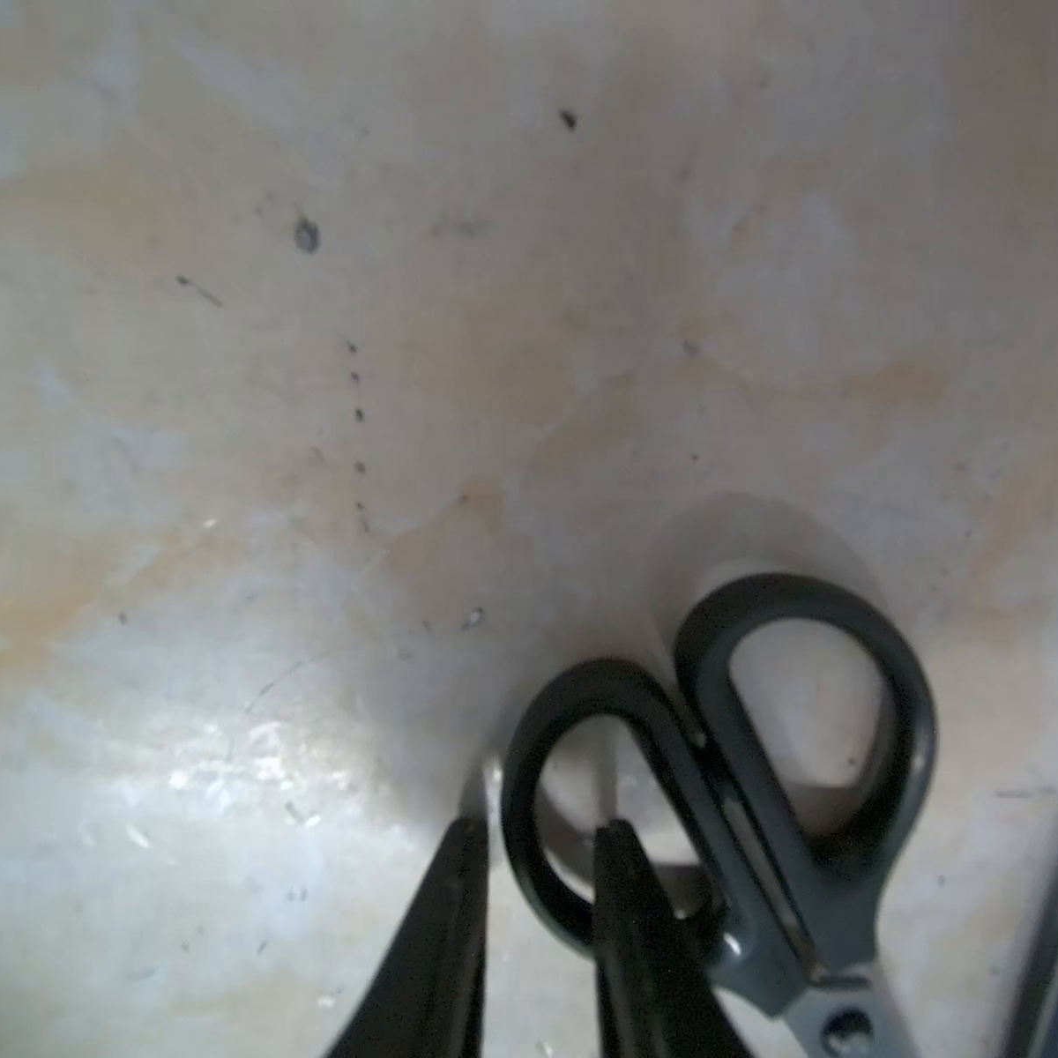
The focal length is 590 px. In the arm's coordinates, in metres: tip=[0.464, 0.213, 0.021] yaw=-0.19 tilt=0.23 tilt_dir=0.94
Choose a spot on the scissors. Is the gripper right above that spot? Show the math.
Scissors: pixel (779, 935)
Where the gripper would land: (523, 859)
Gap right in the picture ~ 0.044 m
Gap up in the picture ~ -0.016 m
Picture right, in the arm's axes = (cos(yaw), sin(yaw)) = (cos(-0.19), sin(-0.19)) = (0.982, -0.189)
Picture up, in the arm's axes = (-sin(yaw), cos(yaw)) = (0.189, 0.982)
Move = gap right * picture right + gap up * picture up = 0.044 * (0.982, -0.189) + (-0.016) * (0.189, 0.982) = (0.040, -0.024) m
New position = tip + move = (0.464, 0.213) + (0.040, -0.024) = (0.504, 0.189) m
Distance to move = sqrt(0.040**2 + (-0.024)**2) = 0.047 m
Lined up (within 0.02 m)? 0.047 >= 0.02, so no
